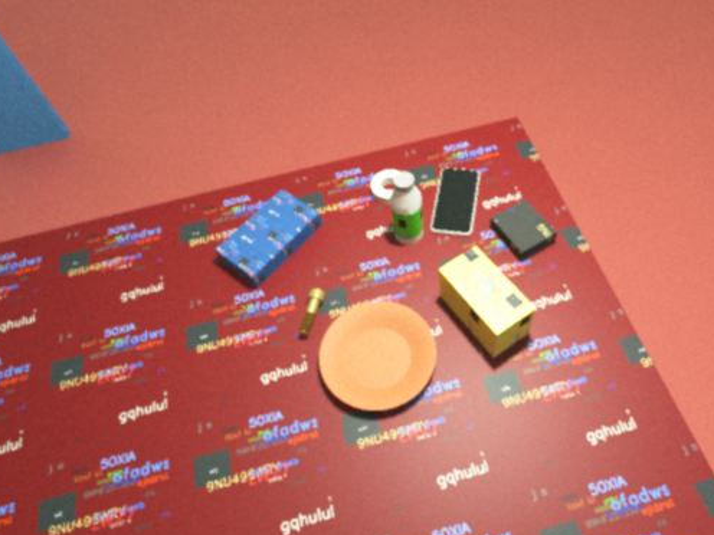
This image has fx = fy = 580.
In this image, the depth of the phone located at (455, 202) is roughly 39.1 inches.
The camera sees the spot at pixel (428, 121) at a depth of 82.4 inches.
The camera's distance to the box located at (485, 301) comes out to 31.7 inches.
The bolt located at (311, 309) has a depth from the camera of 35.5 inches.
